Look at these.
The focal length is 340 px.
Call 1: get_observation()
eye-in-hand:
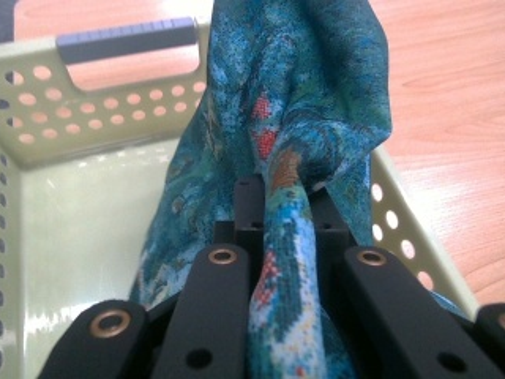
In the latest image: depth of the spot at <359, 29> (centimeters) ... 10
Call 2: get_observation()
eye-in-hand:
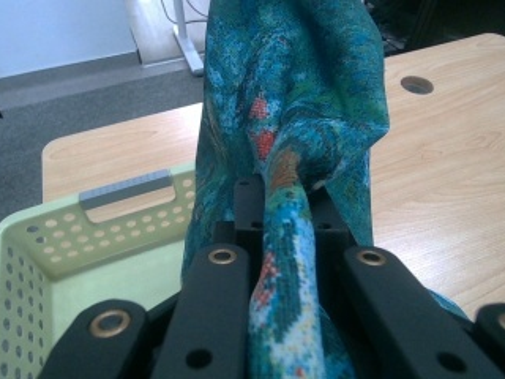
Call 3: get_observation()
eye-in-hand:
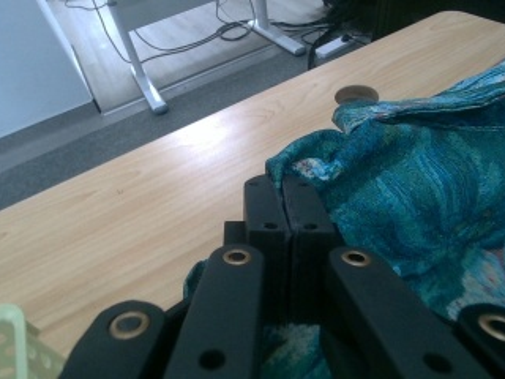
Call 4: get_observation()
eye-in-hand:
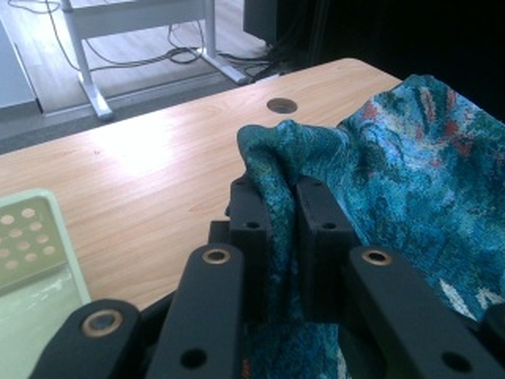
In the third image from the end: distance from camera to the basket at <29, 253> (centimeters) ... 29
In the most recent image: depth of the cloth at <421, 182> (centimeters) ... 16
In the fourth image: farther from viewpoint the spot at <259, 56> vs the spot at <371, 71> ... spot at <259, 56>
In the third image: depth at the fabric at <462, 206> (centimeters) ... 11
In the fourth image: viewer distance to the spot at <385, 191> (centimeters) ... 16
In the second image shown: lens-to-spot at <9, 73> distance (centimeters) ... 152
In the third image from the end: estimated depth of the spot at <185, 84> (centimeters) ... 161
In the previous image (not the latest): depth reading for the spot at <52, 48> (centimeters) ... 138
